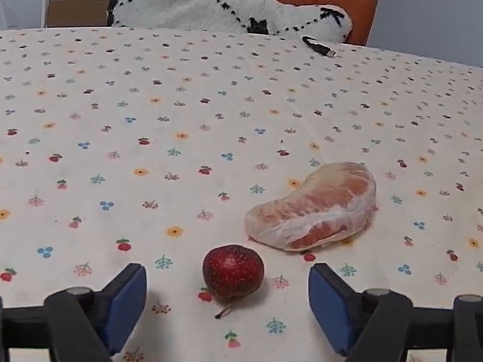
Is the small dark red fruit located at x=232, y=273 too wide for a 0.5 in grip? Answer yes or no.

Yes.

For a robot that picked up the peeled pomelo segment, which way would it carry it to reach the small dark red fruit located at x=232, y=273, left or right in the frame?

Left.

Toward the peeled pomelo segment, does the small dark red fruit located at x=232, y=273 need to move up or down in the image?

Up.

